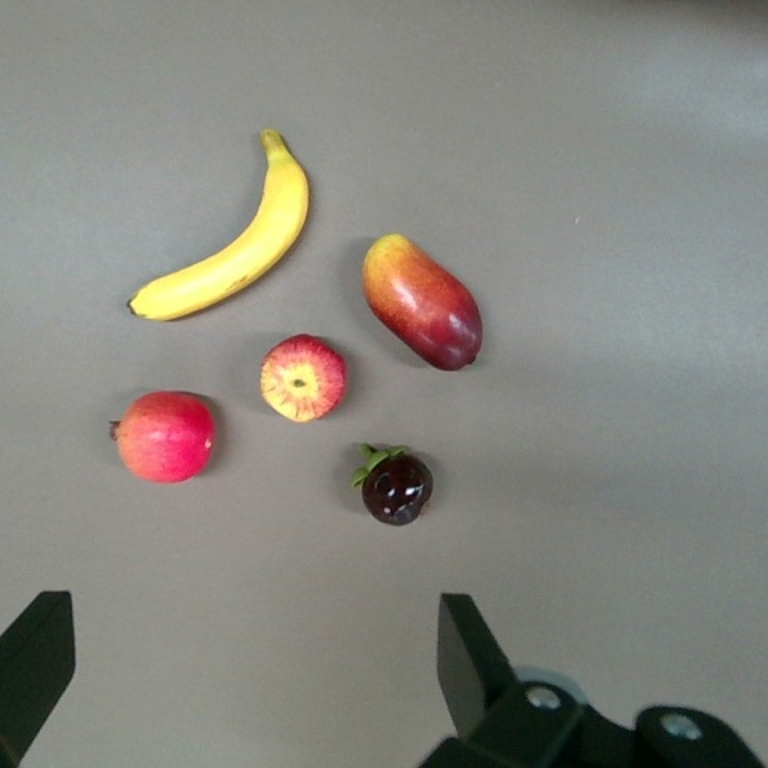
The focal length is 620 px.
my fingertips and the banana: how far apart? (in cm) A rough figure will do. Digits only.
38
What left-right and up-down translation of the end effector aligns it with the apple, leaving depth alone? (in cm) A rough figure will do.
2 to the right / 4 up
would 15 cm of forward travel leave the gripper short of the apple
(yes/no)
yes
